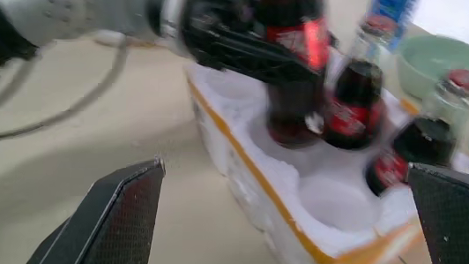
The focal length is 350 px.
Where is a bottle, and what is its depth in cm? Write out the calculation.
Position in the image: (428, 140)
Endpoints: (411, 121), (452, 156)
Size in pixels = √((452 − 411)² + (156 − 121)²) = 54 px
Real size ≈ 4.2 cm
Distance from the camera = focal length × real size ÷ size in pixels = 350 × 4.2 ÷ 54 = 27.2 cm
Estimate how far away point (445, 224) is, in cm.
8.2
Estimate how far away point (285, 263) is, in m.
0.30
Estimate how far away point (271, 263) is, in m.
0.34
